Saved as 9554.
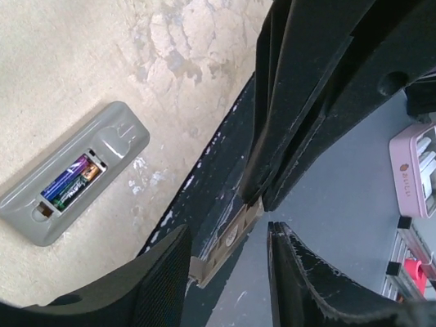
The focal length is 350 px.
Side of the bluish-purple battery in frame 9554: left.
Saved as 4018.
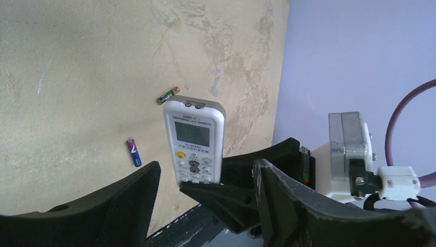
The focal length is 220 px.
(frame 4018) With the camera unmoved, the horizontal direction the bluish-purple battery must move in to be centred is right.
